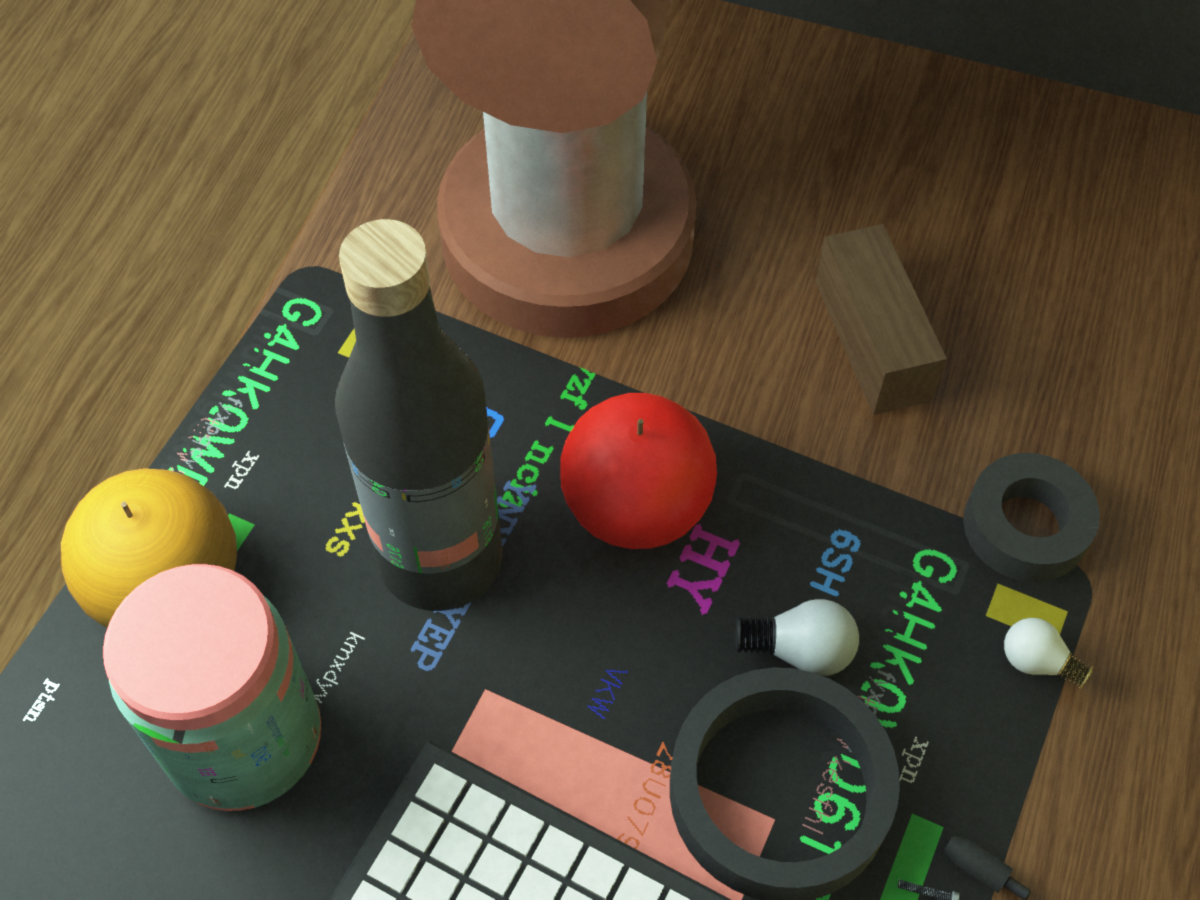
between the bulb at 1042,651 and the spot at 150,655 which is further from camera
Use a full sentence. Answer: Checking the bulb at 1042,651 against the spot at 150,655, the farther from the camera turns out to be the bulb at 1042,651.
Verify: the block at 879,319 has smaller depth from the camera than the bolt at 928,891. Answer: No.
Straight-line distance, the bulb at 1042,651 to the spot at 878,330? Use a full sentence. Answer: Measured point to point, the bulb at 1042,651 and the spot at 878,330 are 0.175 m apart.
